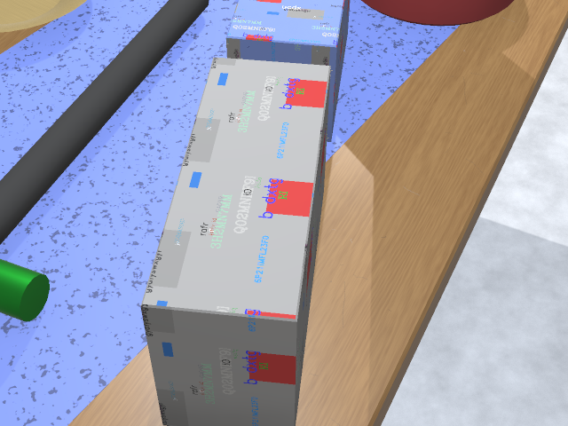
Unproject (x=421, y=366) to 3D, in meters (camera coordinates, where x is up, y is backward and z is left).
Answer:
(-0.208, -1.168, -0.187)

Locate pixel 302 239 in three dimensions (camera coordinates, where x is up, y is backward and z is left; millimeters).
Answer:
(-12, -378, -8)

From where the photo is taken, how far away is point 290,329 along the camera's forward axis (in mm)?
352

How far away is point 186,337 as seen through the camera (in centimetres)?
36.5

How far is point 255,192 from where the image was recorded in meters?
0.398

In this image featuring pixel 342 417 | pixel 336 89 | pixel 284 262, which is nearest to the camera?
pixel 284 262

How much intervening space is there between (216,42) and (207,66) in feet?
0.100

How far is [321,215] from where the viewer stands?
52.2cm

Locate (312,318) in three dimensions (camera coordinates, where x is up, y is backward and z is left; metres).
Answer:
(-0.057, -0.468, -0.016)

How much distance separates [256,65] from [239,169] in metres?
0.083

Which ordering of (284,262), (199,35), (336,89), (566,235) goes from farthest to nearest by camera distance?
(566,235) → (199,35) → (336,89) → (284,262)

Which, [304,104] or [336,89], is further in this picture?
[336,89]

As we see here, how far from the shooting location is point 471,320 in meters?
1.221

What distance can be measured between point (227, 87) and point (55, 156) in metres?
0.136

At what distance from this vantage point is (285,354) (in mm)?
365

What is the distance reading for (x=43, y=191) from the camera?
519 mm

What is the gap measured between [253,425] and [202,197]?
0.369 ft

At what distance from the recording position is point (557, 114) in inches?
60.52

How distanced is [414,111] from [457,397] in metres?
0.643

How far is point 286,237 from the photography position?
0.378 m

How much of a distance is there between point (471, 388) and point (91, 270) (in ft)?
2.535

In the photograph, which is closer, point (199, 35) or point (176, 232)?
point (176, 232)

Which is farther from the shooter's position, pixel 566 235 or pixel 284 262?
pixel 566 235
